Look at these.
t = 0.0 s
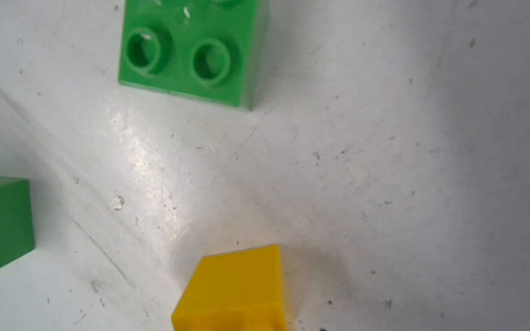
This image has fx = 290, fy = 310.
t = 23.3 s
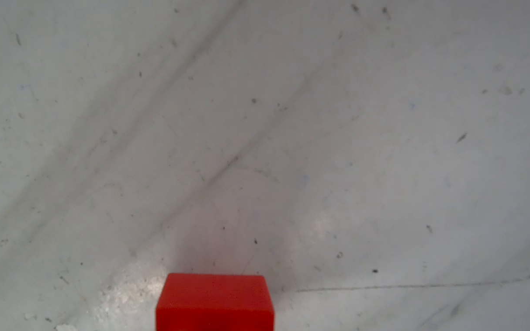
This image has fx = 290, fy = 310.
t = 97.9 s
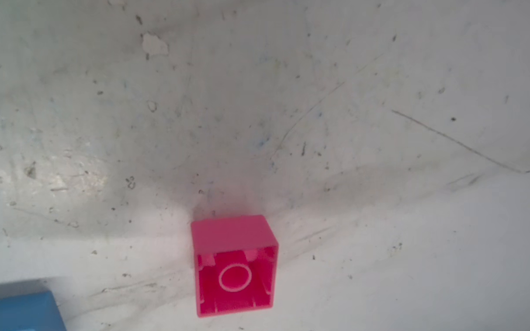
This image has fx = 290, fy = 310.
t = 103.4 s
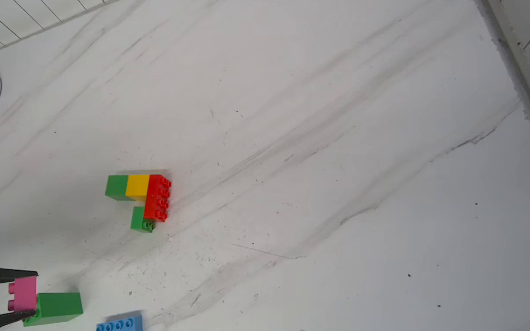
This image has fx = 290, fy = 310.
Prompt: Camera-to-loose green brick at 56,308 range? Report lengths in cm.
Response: 35.9

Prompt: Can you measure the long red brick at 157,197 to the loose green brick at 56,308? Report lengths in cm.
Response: 20.3

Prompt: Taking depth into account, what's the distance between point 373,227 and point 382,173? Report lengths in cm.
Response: 6.8

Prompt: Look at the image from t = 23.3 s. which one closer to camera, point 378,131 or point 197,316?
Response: point 197,316

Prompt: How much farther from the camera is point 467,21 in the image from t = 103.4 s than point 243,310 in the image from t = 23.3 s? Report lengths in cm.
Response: 38.8

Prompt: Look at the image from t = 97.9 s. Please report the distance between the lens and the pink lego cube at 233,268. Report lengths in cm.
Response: 11.3

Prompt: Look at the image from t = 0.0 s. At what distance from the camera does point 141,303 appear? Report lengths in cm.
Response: 11.9

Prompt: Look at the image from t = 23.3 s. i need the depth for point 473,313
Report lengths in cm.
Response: 12.4

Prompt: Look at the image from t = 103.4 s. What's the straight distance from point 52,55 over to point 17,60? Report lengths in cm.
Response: 11.7

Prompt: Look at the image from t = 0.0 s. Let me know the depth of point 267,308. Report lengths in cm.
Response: 7.7

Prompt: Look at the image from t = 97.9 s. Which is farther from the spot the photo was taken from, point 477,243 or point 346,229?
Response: point 477,243

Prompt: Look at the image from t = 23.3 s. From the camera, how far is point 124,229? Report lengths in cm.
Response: 9.9

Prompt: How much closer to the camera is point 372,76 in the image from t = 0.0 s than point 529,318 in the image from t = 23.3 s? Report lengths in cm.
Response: 2.2

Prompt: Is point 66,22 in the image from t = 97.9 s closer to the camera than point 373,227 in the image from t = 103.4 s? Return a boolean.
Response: True

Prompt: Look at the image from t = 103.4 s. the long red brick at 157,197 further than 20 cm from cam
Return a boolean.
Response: True

